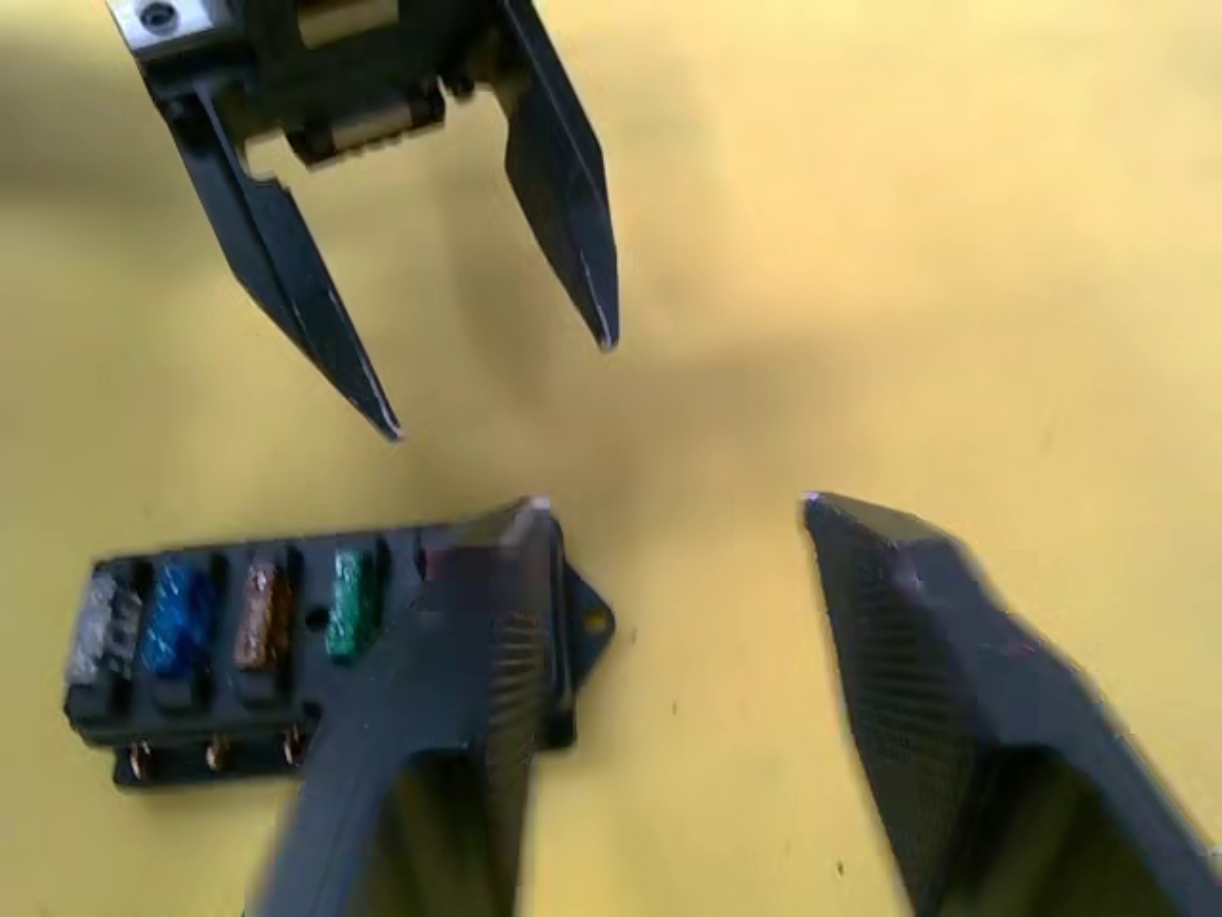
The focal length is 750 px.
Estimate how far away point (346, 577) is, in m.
0.150
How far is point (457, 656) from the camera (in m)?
0.064
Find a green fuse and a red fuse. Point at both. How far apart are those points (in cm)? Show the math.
Green fuse: pixel (354, 593), depth ≈ 14.9 cm
Red fuse: pixel (260, 648), depth ≈ 14.3 cm
Gap across the image ≈ 1.9 cm
Depth gap = 14.9 - 14.3 = 0.6 cm
Straight-line distance = √(gap across the image² + depth gap²) = √(1.9² + 0.6²) = 2.0 cm
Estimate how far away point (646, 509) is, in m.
0.186
